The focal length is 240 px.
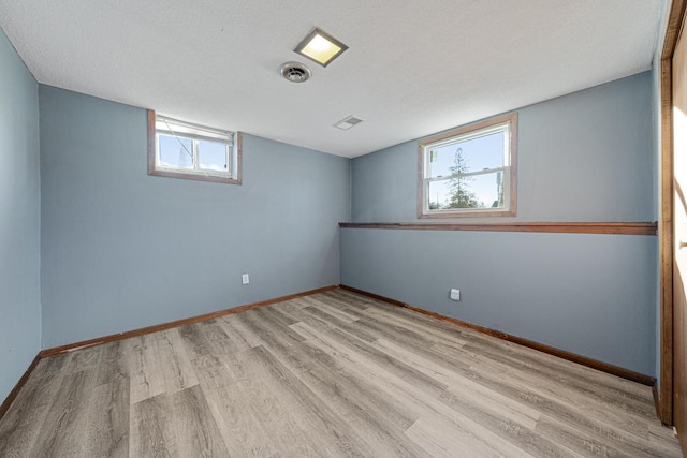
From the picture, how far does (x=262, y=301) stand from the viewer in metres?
3.25

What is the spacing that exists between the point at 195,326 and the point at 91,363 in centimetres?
80

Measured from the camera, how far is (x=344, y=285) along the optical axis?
4.10m

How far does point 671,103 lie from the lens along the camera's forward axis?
4.29 ft

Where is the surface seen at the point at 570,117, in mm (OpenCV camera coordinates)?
(1923, -945, 2074)

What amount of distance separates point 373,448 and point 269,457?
1.60ft

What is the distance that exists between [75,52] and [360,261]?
11.2ft

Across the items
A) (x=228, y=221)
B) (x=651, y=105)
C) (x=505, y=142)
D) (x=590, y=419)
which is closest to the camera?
(x=590, y=419)

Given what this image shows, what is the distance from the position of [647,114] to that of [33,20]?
3947 mm

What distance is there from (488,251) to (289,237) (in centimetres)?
248

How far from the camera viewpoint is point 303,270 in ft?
12.1

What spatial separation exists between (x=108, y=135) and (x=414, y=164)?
10.7ft

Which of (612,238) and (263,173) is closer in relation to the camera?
(612,238)

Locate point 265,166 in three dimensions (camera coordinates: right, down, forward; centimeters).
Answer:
(-104, -83, 328)

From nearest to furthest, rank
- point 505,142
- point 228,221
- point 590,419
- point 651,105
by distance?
point 590,419 < point 651,105 < point 505,142 < point 228,221

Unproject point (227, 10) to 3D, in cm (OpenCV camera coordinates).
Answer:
(-62, -116, 130)

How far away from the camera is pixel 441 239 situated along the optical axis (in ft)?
9.17

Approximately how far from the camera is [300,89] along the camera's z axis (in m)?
2.06

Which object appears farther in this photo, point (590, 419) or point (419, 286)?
point (419, 286)

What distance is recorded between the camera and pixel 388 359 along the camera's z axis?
196 cm

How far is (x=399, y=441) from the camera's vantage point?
1.22 meters

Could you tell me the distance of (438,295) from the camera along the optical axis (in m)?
2.81
